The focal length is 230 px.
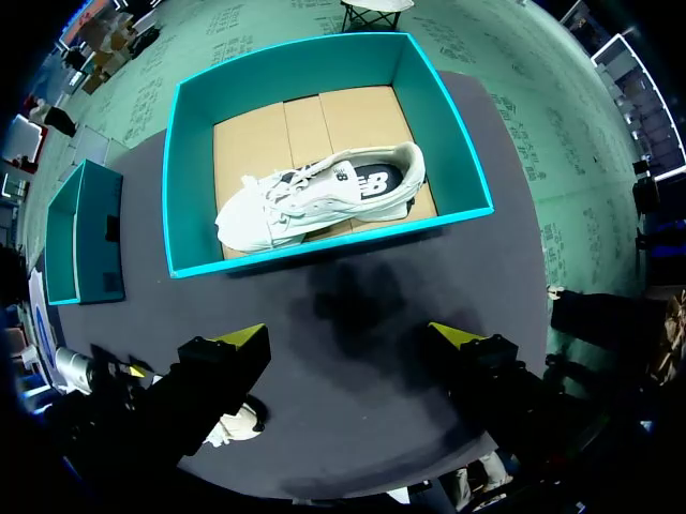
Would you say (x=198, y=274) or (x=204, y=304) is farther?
(x=204, y=304)

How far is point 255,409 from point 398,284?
0.336m

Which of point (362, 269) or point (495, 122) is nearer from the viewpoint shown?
point (362, 269)

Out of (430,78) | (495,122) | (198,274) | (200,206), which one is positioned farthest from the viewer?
(495,122)

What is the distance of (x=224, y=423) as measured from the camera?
0.249 m

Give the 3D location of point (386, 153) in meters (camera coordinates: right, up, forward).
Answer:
(0.047, 0.115, 0.262)

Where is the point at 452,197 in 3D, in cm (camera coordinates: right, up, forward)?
(14.4, 6.7, 28.6)

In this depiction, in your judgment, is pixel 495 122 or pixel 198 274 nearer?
pixel 198 274

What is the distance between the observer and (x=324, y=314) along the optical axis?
335 millimetres

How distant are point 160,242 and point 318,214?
0.346 metres

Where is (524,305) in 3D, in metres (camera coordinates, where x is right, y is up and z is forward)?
(0.360, -0.121, 0.349)

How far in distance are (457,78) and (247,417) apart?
804mm

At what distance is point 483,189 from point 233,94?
39.8cm

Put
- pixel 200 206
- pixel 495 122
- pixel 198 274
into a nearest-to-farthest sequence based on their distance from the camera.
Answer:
pixel 198 274 → pixel 200 206 → pixel 495 122

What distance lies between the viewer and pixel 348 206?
0.239 meters

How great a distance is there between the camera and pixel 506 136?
0.375m

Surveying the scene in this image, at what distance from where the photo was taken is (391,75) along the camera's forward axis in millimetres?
327

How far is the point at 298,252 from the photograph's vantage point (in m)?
0.201

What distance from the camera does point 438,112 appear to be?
24.8 cm

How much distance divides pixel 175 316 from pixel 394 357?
405 millimetres

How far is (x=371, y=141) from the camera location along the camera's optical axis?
13.71 inches

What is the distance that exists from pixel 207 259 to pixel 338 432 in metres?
0.375

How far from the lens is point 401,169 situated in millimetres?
285
